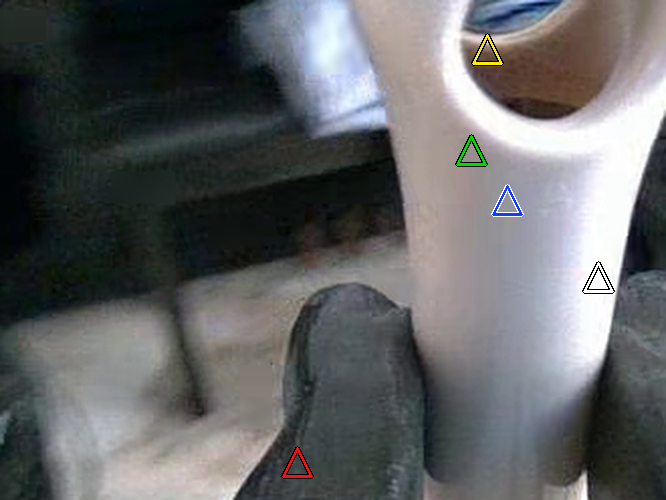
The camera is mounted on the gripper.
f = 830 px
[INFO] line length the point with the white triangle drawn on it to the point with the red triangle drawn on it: 3 centimeters.
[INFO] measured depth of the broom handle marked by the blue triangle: 7 centimeters.
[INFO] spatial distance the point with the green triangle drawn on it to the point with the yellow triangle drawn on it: 1 centimeter.
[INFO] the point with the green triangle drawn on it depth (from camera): 6 centimeters.
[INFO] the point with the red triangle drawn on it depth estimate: 7 centimeters.
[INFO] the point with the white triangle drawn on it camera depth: 7 centimeters.
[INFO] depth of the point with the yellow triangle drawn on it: 7 centimeters.
